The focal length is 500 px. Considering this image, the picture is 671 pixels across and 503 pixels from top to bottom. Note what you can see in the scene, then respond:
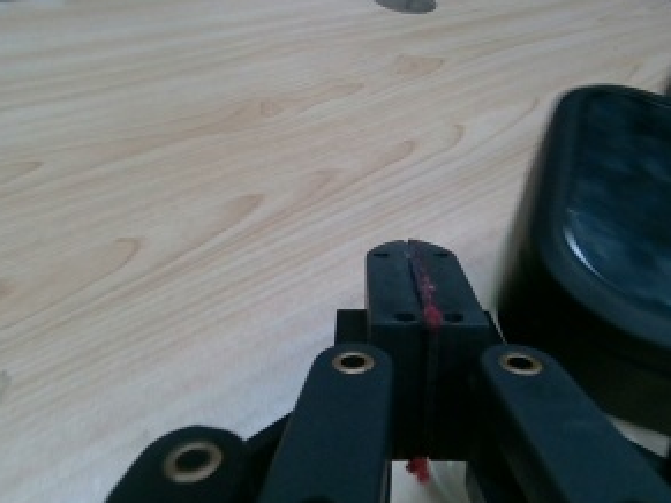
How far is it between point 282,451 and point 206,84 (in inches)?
9.61

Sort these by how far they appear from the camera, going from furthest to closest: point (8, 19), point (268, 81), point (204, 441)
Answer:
point (8, 19) → point (268, 81) → point (204, 441)

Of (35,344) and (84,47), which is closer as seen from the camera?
(35,344)

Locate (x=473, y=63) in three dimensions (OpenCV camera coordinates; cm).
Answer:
(8.7, -11.9, 31.3)

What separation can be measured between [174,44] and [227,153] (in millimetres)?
111

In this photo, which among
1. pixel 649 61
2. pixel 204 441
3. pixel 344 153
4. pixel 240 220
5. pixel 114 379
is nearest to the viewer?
pixel 204 441

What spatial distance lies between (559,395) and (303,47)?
28.5 centimetres

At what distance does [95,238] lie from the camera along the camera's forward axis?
0.601ft

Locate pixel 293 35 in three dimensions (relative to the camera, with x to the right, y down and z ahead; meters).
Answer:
(-0.026, -0.135, 0.316)

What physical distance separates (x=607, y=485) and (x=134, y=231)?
0.573 ft

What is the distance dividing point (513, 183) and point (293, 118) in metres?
0.110

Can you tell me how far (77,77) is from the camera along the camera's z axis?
0.845ft

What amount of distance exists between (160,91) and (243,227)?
0.109 metres

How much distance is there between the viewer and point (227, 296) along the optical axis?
17.0 cm

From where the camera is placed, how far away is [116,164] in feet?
0.698

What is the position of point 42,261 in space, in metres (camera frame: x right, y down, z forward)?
(-0.100, 0.004, 0.174)

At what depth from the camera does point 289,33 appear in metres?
0.317

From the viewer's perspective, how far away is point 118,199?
0.651ft

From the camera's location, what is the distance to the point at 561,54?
1.108 ft

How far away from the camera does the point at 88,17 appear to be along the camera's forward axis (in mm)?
306

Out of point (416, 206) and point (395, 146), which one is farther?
point (395, 146)

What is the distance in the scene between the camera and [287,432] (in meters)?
0.058

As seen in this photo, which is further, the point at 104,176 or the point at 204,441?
the point at 104,176
